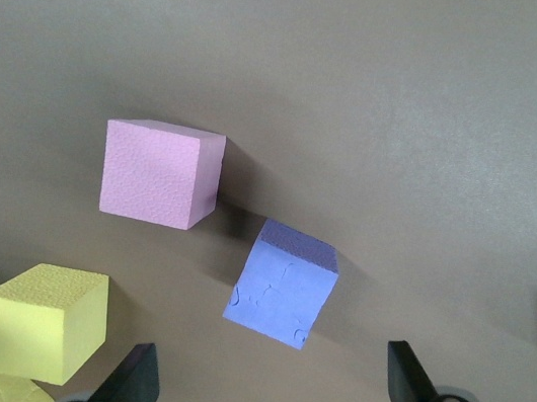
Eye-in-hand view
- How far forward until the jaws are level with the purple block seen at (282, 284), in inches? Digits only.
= 4
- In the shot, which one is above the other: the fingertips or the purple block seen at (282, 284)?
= the purple block seen at (282, 284)
